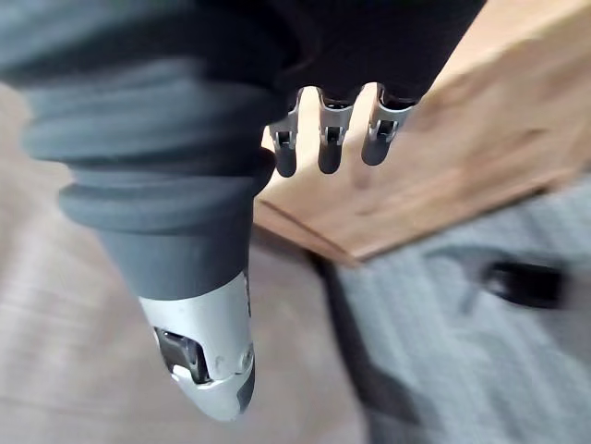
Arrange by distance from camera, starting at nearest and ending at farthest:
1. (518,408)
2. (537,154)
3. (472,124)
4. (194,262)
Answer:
(194,262) < (472,124) < (537,154) < (518,408)

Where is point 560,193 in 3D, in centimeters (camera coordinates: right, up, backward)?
(50.7, 7.3, -51.1)

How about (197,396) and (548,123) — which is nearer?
(197,396)

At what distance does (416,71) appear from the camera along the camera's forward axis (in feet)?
0.233

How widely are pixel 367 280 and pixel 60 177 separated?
1.899ft

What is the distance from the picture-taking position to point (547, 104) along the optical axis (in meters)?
0.286

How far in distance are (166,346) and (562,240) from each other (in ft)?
2.199

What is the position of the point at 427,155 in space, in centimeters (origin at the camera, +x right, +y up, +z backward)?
(16.1, 9.0, -32.3)

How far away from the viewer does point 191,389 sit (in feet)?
0.259

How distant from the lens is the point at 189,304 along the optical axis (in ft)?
0.218

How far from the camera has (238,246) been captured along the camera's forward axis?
67 millimetres

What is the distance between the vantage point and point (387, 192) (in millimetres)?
387

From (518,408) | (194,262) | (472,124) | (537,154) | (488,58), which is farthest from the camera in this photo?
(518,408)

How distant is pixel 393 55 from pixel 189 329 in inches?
3.17

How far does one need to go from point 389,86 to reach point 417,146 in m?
0.257

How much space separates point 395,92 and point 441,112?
0.717ft

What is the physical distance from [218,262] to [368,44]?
5.6 cm

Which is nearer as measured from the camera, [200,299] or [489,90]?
[200,299]

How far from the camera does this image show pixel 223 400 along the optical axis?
83mm

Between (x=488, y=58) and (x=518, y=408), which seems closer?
(x=488, y=58)

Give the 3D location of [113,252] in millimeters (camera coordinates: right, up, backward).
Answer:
(-39, -4, -62)

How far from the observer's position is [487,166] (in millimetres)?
376

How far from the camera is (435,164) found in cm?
34.4
